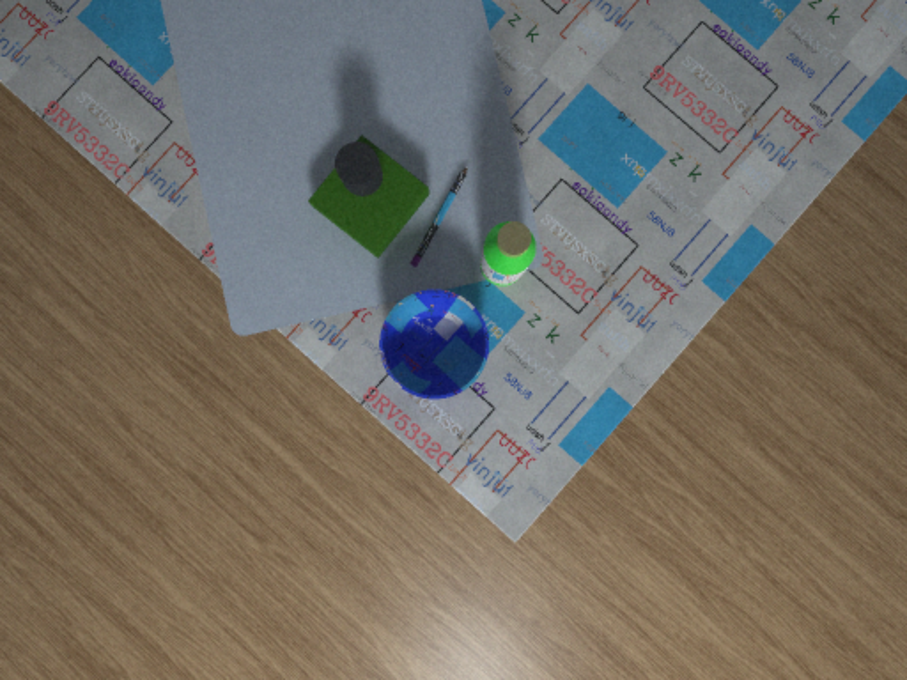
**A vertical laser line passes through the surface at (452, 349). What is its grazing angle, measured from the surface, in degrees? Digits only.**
90

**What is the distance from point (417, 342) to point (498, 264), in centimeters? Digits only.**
14

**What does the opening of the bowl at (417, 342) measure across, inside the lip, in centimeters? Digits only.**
11

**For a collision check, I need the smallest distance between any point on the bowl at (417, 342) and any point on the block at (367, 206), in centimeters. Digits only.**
6

